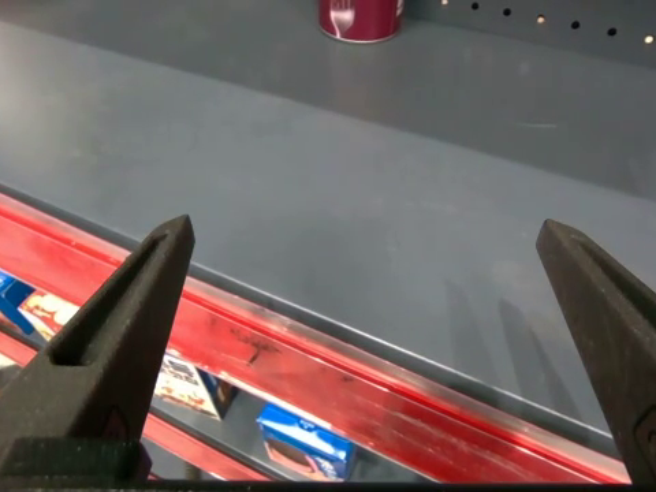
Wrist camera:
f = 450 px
Please report how much more distance separates the camera from pixel (295, 321) than from pixel (555, 440). A rough figure will do.
41 millimetres
Judging from the image, how far is pixel (573, 33) from pixel (366, 73)? A rough figure will do.
204 millimetres
Which is farther from the spot the photo was taken from, pixel (651, 185) or pixel (366, 73)?
pixel (366, 73)
Depth ordering question: pixel (412, 135) in front of pixel (340, 62) relative to the camera?
yes
In this picture, how far from the camera is pixel (573, 33)? A rough figure will do.
398 millimetres
How much distance lies between pixel (555, 440) and pixel (340, 62), point to point? A rough figure will do.
309 millimetres
